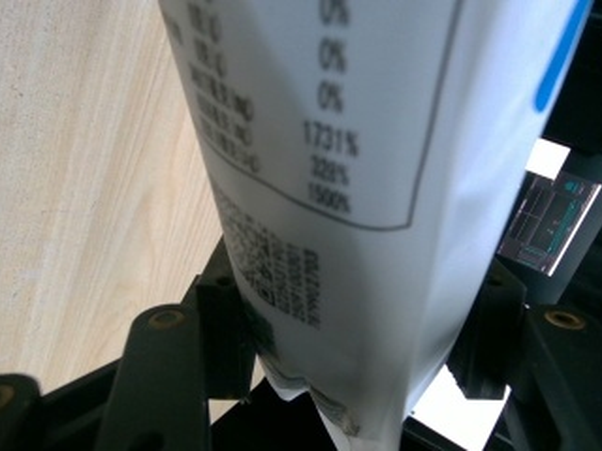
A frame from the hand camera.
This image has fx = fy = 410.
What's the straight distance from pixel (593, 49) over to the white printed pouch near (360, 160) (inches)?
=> 79.5 in
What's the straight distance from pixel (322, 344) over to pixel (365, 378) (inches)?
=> 0.4 in
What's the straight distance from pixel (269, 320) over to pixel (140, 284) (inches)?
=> 7.8 in
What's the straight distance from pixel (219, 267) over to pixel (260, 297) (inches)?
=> 0.8 in
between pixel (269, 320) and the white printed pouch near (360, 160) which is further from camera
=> Pixel (269, 320)
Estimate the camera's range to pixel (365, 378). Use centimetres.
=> 7.2 cm
